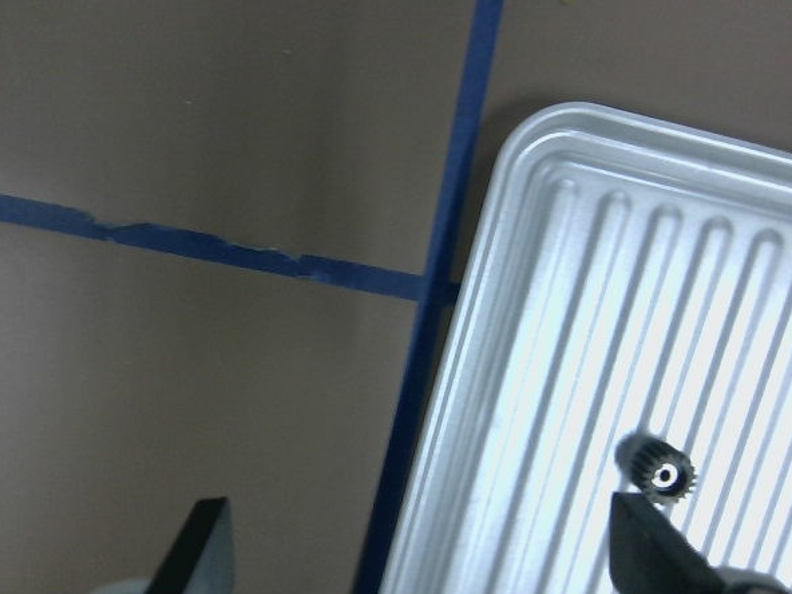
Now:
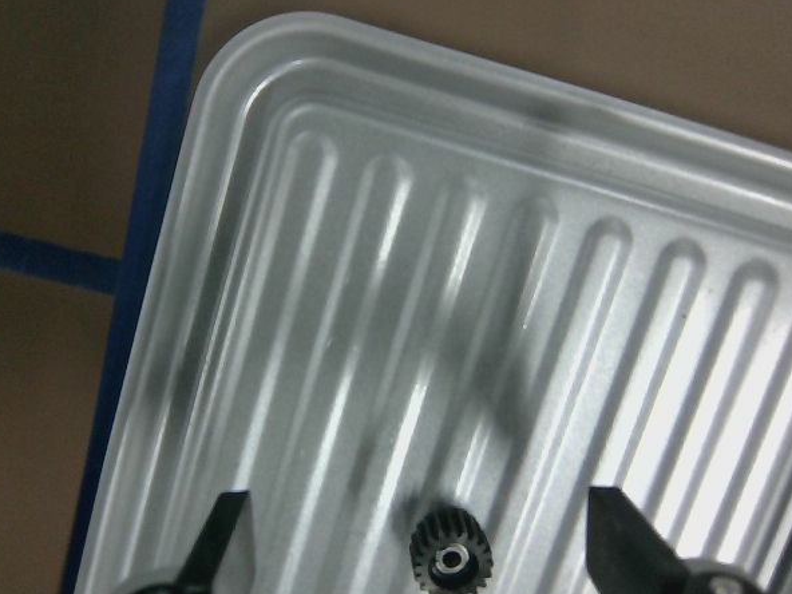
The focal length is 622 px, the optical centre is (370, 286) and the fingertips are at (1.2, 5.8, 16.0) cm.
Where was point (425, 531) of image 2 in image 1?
[645, 457]
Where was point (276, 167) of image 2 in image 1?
[537, 207]
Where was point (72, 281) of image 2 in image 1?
[388, 293]
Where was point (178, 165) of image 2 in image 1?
[478, 208]
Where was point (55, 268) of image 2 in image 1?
[376, 284]
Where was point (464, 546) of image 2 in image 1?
[674, 466]
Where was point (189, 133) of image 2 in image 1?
[491, 186]
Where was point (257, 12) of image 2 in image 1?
[527, 100]
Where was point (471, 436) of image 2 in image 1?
[670, 392]
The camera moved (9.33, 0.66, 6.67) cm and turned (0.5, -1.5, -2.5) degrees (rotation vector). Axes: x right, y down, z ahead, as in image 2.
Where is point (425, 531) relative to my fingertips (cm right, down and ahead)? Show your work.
Match in image 1: (645, 457)
Lens distortion: small
With the camera's turn undone = (645, 457) rotated by (-0.5, 1.5, 2.5) degrees = (657, 477)
Disparity in x = 657 - 425 = 232 px
Pixels from centre = 657 - 370 = 287 px
Depth = (focal length · move right - pixels from centre · move ahead) / disparity = (622 · 9.33 - 287 · 6.67) / 232 = (5803.26 - 1914.29) / 232 = 3888.97 / 232 = 16.8 cm
Right of the camera = (x - centre x) · depth / focal length = (425 - 370) · 16.8 / 622 = 1.5 cm
Down from the camera = (y - centre y) · depth / focal length = (531 - 286) · 16.8 / 622 = 6.6 cm
From the fingertips = (right, down, depth) - fingertips = (1.5, 6.6, 16.8) - (1.2, 5.8, 16.0) = (0.3, 0.8, 0.8) cm
Would closing now pinch that exact spot? maybe
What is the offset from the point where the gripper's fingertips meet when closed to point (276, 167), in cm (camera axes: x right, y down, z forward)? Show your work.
Match in image 1: (537, 207)
Lens distortion: small
With the camera's turn undone = (537, 207) rotated by (-0.5, 1.5, 2.5) degrees = (558, 220)
Disparity in x = 558 - 276 = 282 px
Pixels from centre = 558 - 370 = 188 px
Depth = (focal length · move right - pixels from centre · move ahead) / disparity = (622 · 9.33 - 188 · 6.67) / 282 = (5803.26 - 1253.96) / 282 = 4549.3 / 282 = 16.1 cm
Right of the camera = (x - centre x) · depth / focal length = (276 - 370) · 16.1 / 622 = -2.4 cm
Down from the camera = (y - centre y) · depth / focal length = (167 - 286) · 16.1 / 622 = -3.1 cm
From the fingertips = (right, down, depth) - fingertips = (-2.4, -3.1, 16.1) - (1.2, 5.8, 16.0) = (-3.6, -8.9, 0.1) cm
Would closing now pinch that exact spot? no
